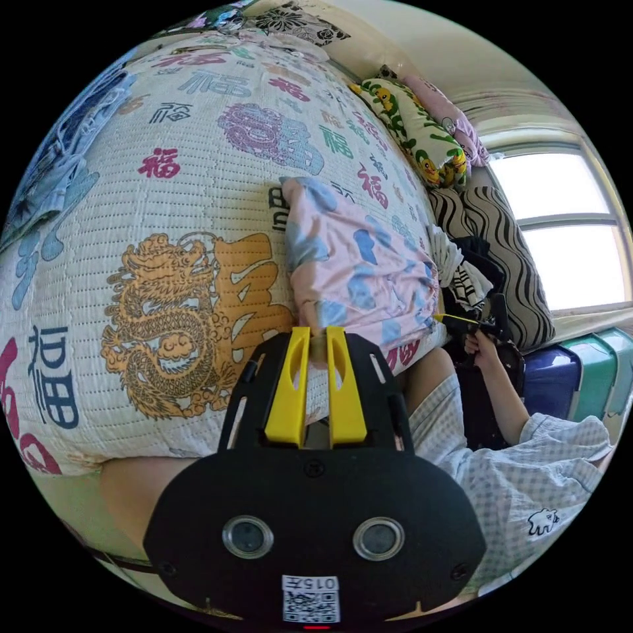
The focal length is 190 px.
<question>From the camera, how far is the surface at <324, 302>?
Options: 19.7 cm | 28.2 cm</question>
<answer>19.7 cm</answer>
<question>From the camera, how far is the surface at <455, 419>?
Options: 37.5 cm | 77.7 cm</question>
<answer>37.5 cm</answer>
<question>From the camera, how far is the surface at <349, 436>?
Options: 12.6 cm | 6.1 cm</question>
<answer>6.1 cm</answer>
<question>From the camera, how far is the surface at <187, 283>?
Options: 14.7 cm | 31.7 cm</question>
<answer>14.7 cm</answer>
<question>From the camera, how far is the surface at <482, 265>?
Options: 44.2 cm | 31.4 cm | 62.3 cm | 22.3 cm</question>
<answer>62.3 cm</answer>
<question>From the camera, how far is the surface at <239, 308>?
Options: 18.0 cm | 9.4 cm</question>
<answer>18.0 cm</answer>
